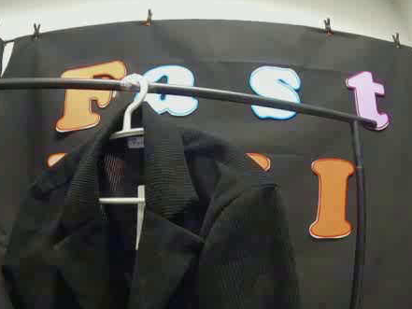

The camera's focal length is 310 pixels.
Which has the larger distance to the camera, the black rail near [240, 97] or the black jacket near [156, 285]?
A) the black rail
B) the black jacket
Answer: A) the black rail
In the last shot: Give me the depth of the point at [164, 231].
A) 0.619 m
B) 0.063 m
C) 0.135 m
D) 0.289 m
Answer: D) 0.289 m
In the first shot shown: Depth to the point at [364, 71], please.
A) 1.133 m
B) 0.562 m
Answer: A) 1.133 m
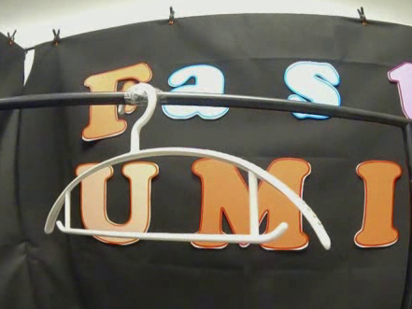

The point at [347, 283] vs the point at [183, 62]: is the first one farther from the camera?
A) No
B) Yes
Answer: A) No
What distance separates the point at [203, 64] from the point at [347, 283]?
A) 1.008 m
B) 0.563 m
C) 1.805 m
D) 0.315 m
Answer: A) 1.008 m
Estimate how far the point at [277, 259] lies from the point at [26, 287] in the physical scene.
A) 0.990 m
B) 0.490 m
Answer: A) 0.990 m
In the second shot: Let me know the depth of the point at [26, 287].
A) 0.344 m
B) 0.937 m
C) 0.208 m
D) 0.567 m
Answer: B) 0.937 m
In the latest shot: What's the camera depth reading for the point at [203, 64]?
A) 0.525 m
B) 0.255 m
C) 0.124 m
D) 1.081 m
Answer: D) 1.081 m
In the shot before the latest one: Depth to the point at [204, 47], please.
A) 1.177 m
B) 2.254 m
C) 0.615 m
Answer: A) 1.177 m
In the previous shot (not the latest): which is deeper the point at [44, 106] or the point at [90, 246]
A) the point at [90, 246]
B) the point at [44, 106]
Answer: B) the point at [44, 106]
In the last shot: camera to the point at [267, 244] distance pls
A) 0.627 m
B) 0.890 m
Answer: B) 0.890 m
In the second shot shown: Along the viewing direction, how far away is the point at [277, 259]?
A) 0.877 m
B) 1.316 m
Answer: A) 0.877 m
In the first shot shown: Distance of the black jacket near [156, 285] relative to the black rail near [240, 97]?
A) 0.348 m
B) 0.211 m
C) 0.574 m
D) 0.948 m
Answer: A) 0.348 m
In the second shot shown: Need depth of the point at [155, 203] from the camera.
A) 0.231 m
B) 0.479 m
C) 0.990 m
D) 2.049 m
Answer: C) 0.990 m
